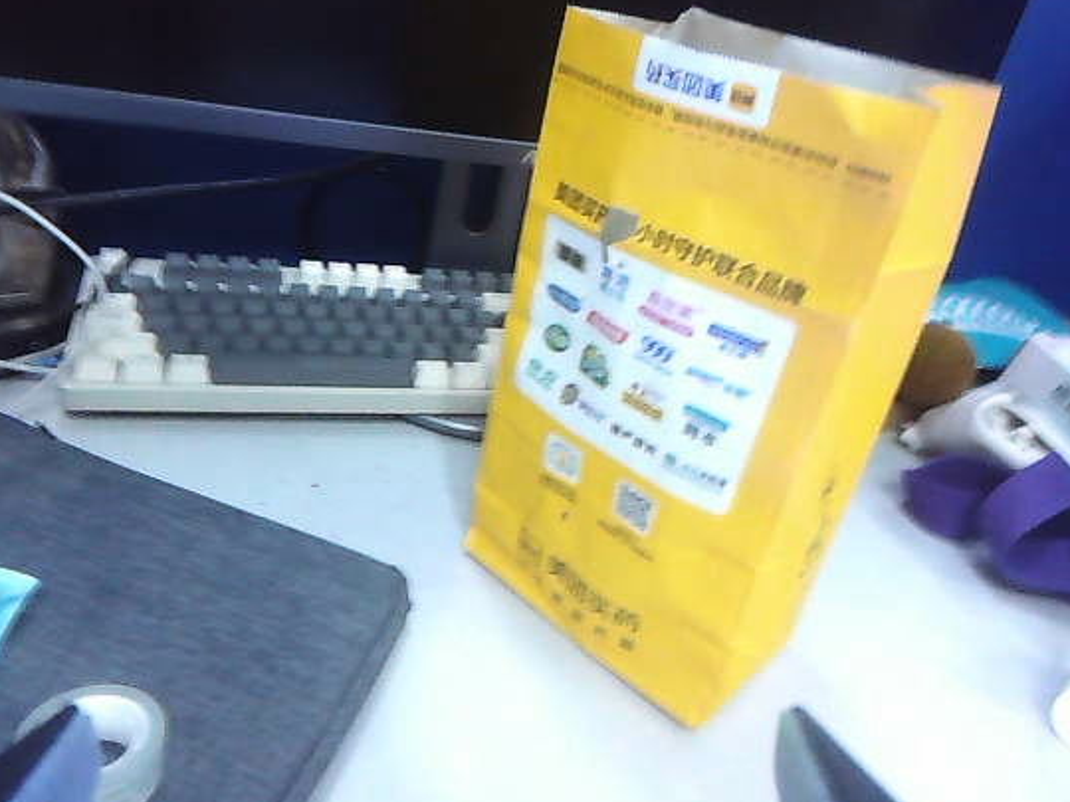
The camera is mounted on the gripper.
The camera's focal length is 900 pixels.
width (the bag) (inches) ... 6.5
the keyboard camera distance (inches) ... 22.8
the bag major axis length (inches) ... 11.5
